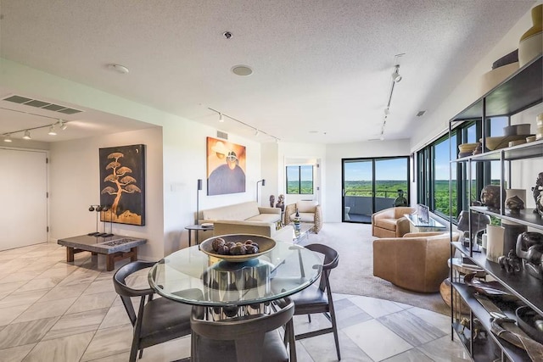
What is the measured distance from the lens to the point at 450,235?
6.93ft

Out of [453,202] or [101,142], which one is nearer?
[453,202]

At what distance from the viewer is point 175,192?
423cm

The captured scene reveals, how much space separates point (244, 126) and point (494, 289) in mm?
4493

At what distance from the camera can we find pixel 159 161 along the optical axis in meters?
4.03

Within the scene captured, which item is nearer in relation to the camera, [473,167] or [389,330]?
[389,330]

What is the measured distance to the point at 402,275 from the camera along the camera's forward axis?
296cm

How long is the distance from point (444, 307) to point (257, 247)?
2215mm

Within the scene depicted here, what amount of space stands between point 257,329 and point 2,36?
9.37ft

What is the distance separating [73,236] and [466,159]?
264 inches

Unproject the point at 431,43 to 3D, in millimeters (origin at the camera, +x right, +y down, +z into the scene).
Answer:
(1348, -1159, 2039)

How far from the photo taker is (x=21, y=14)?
5.48 ft

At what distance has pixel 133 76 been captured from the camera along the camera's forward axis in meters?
2.67

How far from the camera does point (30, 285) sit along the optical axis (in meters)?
3.23

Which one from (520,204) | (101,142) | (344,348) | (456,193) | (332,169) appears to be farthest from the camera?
(332,169)

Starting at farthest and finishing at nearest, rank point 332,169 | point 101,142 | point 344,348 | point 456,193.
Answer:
point 332,169, point 101,142, point 456,193, point 344,348

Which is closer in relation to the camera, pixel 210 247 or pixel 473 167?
pixel 210 247

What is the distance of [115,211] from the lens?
14.3ft

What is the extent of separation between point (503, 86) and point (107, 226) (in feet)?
18.3

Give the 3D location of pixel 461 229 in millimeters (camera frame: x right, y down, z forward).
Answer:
(1652, 419, 2098)

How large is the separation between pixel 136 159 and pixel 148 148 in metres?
0.30

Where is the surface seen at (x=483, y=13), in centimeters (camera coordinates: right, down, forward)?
(146, -115, 167)

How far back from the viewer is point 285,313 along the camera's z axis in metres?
1.15
